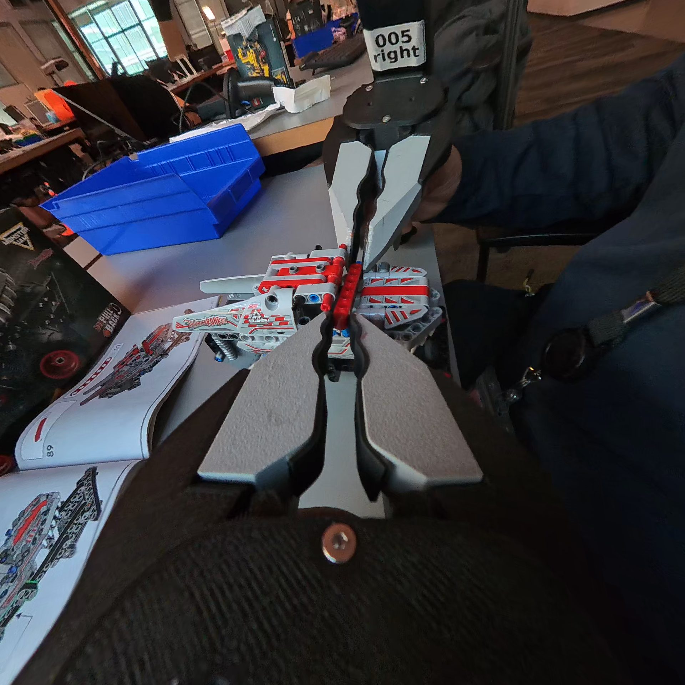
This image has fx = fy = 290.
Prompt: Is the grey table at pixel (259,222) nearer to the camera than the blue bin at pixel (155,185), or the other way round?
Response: blue bin

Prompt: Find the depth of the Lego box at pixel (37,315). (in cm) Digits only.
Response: 27.1

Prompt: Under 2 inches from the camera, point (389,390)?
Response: no

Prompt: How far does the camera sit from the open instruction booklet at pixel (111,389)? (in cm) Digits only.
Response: 26.6

